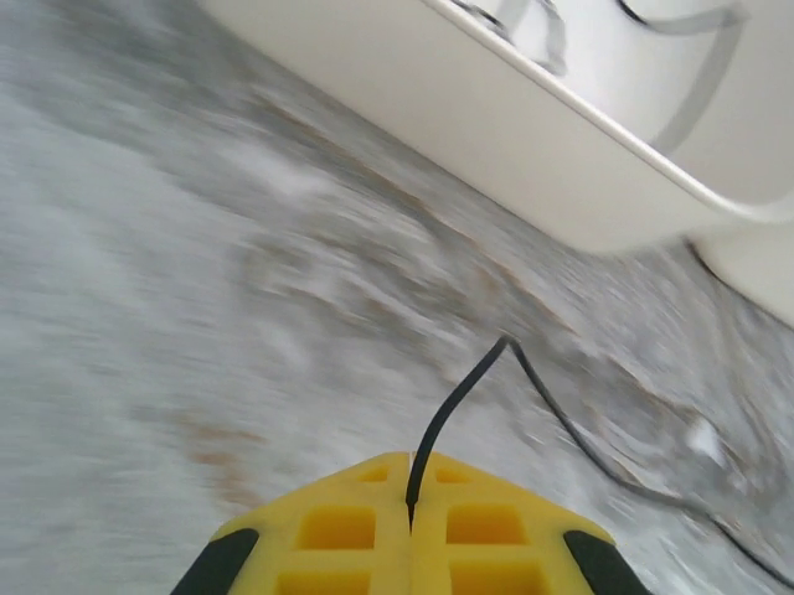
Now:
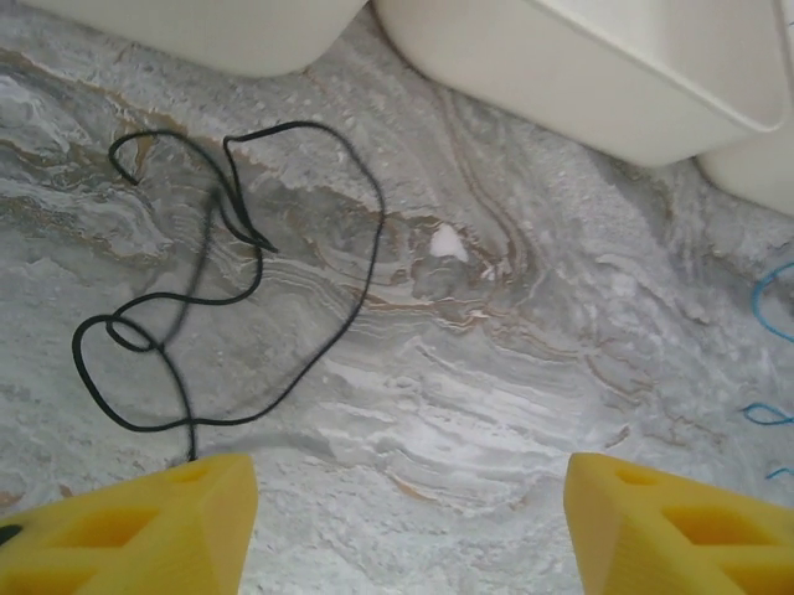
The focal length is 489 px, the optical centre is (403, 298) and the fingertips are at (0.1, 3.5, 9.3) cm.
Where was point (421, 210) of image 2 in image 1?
[686, 400]
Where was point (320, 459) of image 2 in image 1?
out of view
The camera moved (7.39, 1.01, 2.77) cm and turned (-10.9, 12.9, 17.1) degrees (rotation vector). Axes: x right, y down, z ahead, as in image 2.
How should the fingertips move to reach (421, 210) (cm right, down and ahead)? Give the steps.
Same point in image 1: (686, 400)
Lens distortion: small
Without the rotation = (686, 400) rotated by (10.9, -12.9, -17.1) degrees = (556, 238)
Shift in x = 556 - 421 = 135 px
Pixels from centre = 556 - 403 = 153 px
Depth = (focal length * move right - pixels from centre * move ahead) / shift = (489 * 7.39 - 153 * 2.77) / 135 = (3613.71 - 423.81) / 135 = 3189.9 / 135 = 23.6 cm
Right of the camera = (x - centre x) * depth / focal length = (421 - 403) * 23.6 / 489 = 0.9 cm
Down from the camera = (y - centre y) * depth / focal length = (210 - 298) * 23.6 / 489 = -4.2 cm
From the fingertips = (right, down, depth) - fingertips = (0.9, -4.2, 23.6) - (0.1, 3.5, 9.3) = (0.8, -7.7, 14.3) cm
Would the fingertips close on that exact spot? no
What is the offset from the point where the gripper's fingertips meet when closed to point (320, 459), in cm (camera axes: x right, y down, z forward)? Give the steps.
Same point in image 1: out of view, so can't triangulate
Estimated depth ~ 18.4 cm
Right of the camera = (x - centre x) * depth / focal length = (320 - 403) * 18.4 / 489 = -3.1 cm
Down from the camera = (y - centre y) * depth / focal length = (459 - 298) * 18.4 / 489 = 6.1 cm
From the fingertips = (right, down, depth) - fingertips = (-3.1, 6.1, 18.4) - (0.1, 3.5, 9.3) = (-3.2, 2.6, 9.1) cm
Would the fingertips close on that exact spot? no
